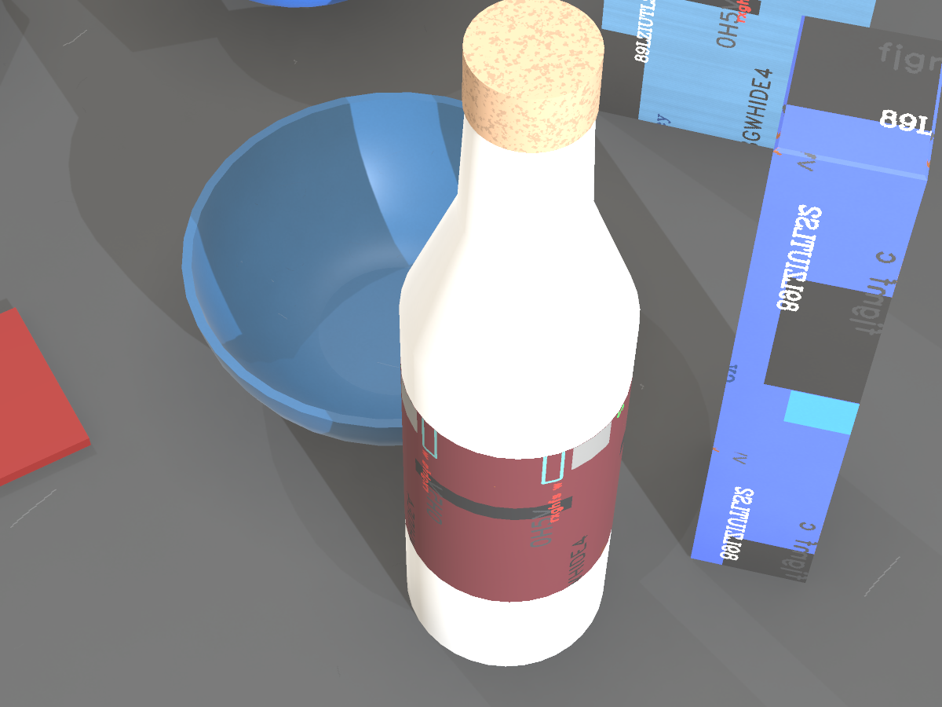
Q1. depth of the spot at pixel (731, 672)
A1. roughly 60 cm

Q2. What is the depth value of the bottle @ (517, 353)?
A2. roughly 48 cm

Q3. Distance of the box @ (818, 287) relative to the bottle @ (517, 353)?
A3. roughly 8 cm

